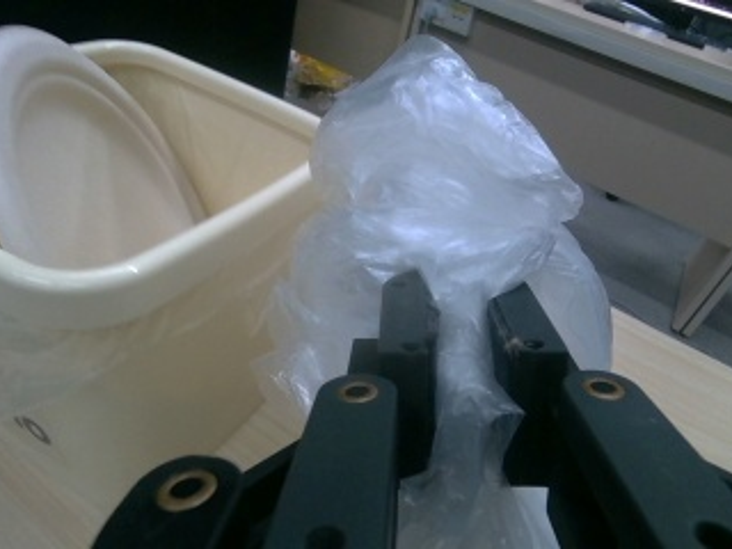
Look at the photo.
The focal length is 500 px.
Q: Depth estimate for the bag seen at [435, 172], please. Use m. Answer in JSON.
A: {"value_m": 0.122}
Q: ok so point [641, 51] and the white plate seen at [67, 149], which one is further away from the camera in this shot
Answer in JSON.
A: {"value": "point [641, 51]"}
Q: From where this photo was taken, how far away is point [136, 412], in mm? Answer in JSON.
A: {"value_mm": 190}
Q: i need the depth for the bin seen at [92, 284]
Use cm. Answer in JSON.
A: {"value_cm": 14.5}
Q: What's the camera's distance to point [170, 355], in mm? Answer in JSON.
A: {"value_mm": 184}
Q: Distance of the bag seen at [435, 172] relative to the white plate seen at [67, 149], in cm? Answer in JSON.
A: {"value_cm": 16.6}
